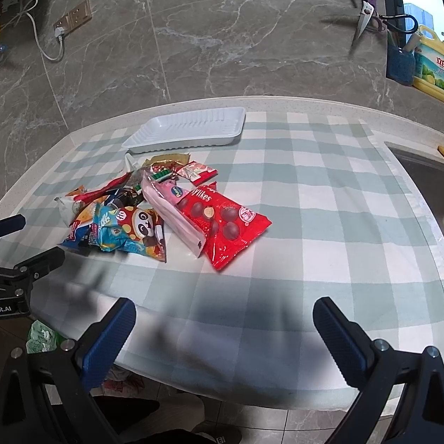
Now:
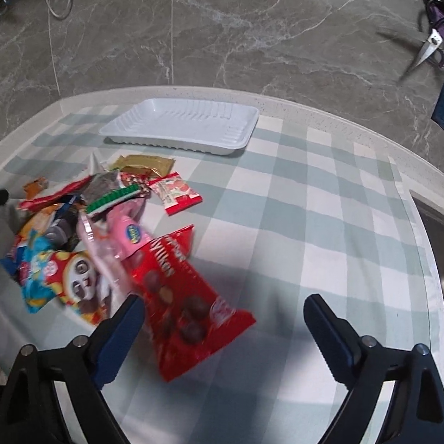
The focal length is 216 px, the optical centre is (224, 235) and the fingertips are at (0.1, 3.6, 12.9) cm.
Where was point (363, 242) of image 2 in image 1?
[344, 178]
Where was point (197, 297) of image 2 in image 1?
[229, 207]
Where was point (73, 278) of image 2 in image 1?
[138, 222]
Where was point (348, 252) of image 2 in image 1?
[333, 185]
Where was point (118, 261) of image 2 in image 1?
[171, 204]
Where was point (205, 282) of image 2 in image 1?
[232, 201]
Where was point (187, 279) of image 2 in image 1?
[220, 199]
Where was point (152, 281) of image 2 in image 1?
[198, 208]
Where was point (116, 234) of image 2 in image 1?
[165, 193]
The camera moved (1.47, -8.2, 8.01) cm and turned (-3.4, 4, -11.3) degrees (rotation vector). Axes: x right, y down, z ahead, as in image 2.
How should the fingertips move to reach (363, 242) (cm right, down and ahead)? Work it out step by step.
Match in image 1: (344, 178)
Lens distortion: too large to triangulate
Depth ~ 23.3 cm
Right of the camera ~ 17.8 cm
Down from the camera ~ 0.9 cm
From the fingertips = (right, down, depth) - fingertips = (17.8, 0.9, 23.3) - (0.1, 3.6, 12.9) = (17.7, -2.7, 10.4) cm
Between the fingers? no
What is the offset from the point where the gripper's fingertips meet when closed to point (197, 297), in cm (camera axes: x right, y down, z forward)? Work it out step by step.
Match in image 1: (229, 207)
Lens distortion: small
With the camera's turn undone = (229, 207) rotated by (3.4, -4, 11.3) degrees = (221, 194)
Parallax in y = 194 - 297 = -103 px
Pixels from centre = 194 - 235 = -41 px
Depth = (focal length * move down - pixels from centre * move ahead) / parallax = (216 * (-8.2) - (-41) * 8.01) / (-103) = (-1771.2 - (-328.41)) / (-103) = -1442.79 / (-103) = 14.0 cm
Right of the camera = (x - centre x) * depth / focal length = (197 - 224) * 14.0 / 216 = -1.8 cm
Down from the camera = (y - centre y) * depth / focal length = (297 - 235) * 14.0 / 216 = 4.0 cm
From the fingertips = (right, down, depth) - fingertips = (-1.8, 4.0, 14.0) - (0.1, 3.6, 12.9) = (-1.9, 0.4, 1.1) cm
Between the fingers? maybe
